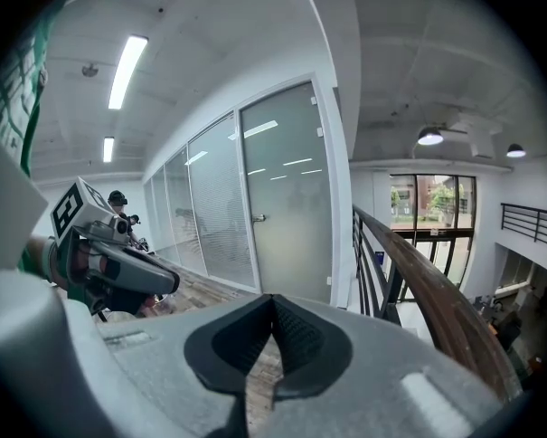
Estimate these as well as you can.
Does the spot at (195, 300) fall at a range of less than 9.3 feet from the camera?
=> yes
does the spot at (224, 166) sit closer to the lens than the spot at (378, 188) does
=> yes
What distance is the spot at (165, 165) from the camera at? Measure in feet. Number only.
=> 7.9
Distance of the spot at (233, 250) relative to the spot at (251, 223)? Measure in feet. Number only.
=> 1.7
